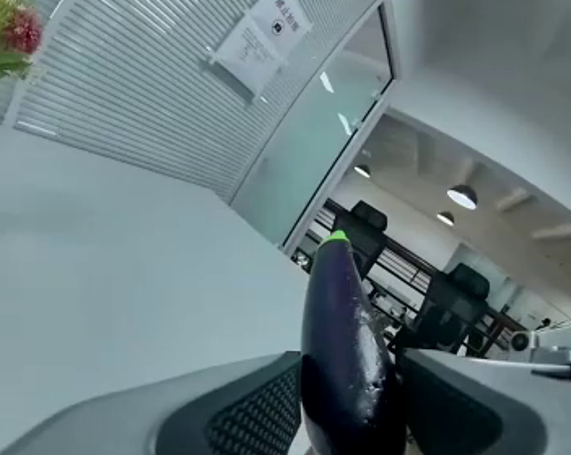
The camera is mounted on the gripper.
> What distance is the spot at pixel (396, 229) from the camera at?
(1) 8.5 m
(2) 17.0 m
(3) 34.0 m
(4) 4.3 m
4
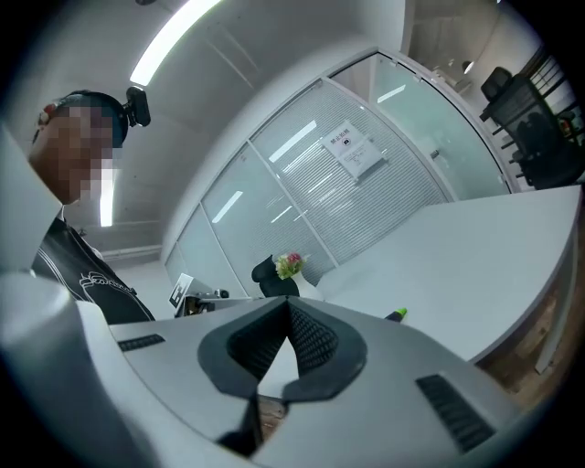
> What distance is the spot at pixel (255, 142) from the camera at?
(1) 0.9 m
(2) 1.4 m
(3) 2.3 m
2
